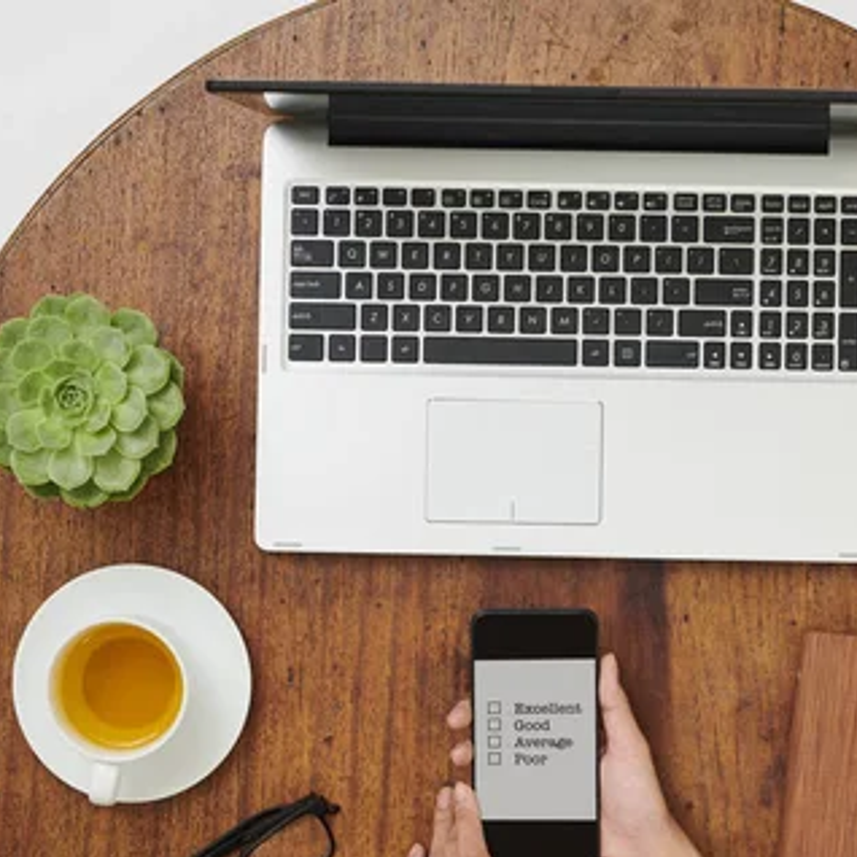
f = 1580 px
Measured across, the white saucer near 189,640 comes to 13.9 centimeters.
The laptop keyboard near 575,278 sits 93.0 centimeters from the camera.
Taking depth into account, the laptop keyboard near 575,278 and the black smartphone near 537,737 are 27.1 centimeters apart.
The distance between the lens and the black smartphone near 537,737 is 93.3 centimeters.
